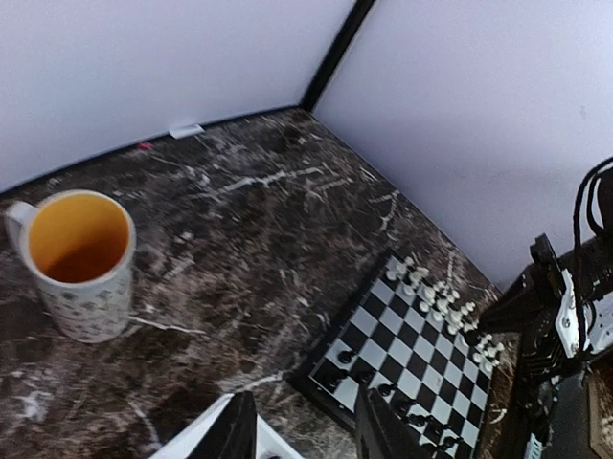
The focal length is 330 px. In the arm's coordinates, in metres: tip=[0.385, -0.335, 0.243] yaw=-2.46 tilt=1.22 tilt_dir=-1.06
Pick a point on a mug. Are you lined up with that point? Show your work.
Mug: at (75, 239)
Spot straight below the gripper: (199, 450)
Error right in the image ≈ -0.150 m
Error up in the image ≈ 0.137 m
Image right, in the arm's axes = (cos(yaw), sin(yaw)) = (cos(-2.46), sin(-2.46)) = (-0.777, -0.630)
Image up, in the arm's axes = (-sin(yaw), cos(yaw)) = (0.630, -0.777)
Move = error right * image right + error up * image up = -0.150 * (-0.777, -0.630) + 0.137 * (0.630, -0.777) = (0.203, -0.012) m
Target = tip + move = (0.385, -0.335) + (0.203, -0.012) = (0.588, -0.347) m
Distance to move = sqrt(0.203^2 + (-0.012)^2) = 0.203 m
Lined up (within 0.02 m)? 0.203 >= 0.02, so no
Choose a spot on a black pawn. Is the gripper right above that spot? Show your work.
Black pawn: at (346, 356)
Spot straight below the gripper: (199, 450)
Error right in the image ≈ 0.145 m
Error up in the image ≈ 0.115 m
Image right, in the arm's axes = (cos(yaw), sin(yaw)) = (cos(-2.46), sin(-2.46)) = (-0.777, -0.630)
Image up, in the arm's axes = (-sin(yaw), cos(yaw)) = (0.630, -0.777)
Move = error right * image right + error up * image up = 0.145 * (-0.777, -0.630) + 0.115 * (0.630, -0.777) = (-0.040, -0.181) m
Target = tip + move = (0.385, -0.335) + (-0.040, -0.181) = (0.345, -0.516) m
Distance to move = sqrt((-0.040)^2 + (-0.181)^2) = 0.185 m
Lined up (within 0.02 m)? 0.185 >= 0.02, so no
